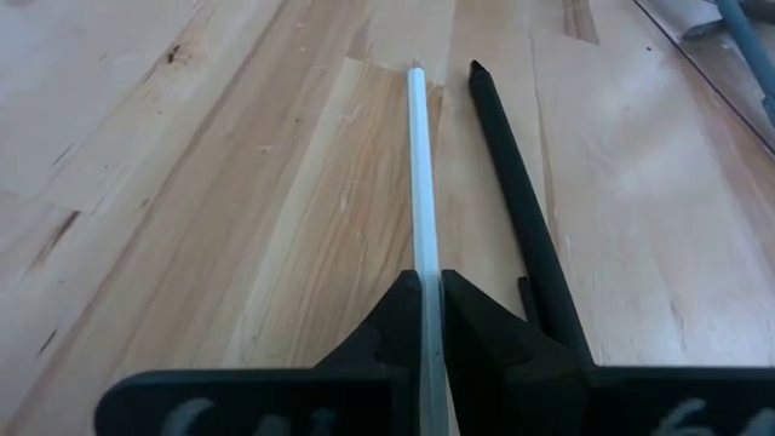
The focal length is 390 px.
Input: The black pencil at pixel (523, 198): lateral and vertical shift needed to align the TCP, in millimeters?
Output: right 22 millimeters and up 28 millimeters
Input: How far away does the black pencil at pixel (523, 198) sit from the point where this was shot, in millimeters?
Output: roughly 96 millimeters
